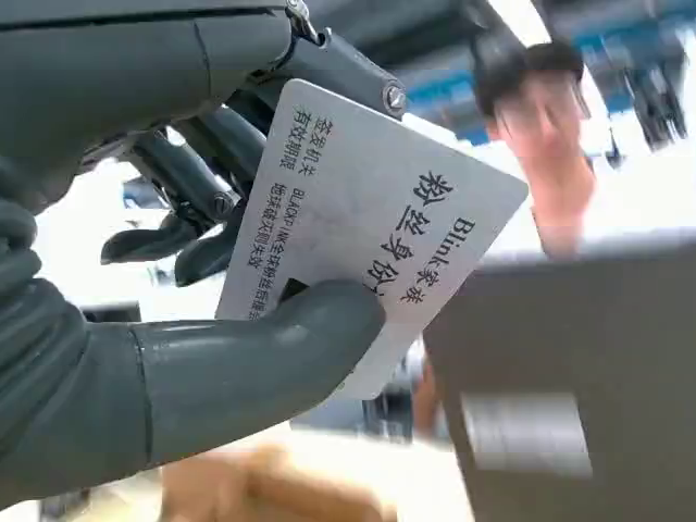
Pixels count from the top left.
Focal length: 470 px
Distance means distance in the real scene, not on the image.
Query: how far between pixel (489,407) and pixel (459,419)
Result: about 2.1 cm
Query: How do pixel (177,492) and pixel (444,349) compare, which is closer to the camera?
Result: pixel (444,349)
Query: What's the z-distance of pixel (489,407) from the camera?
Result: about 23.9 cm
Query: How far does pixel (177,492) sit from pixel (444,349)?
Result: about 19.0 cm
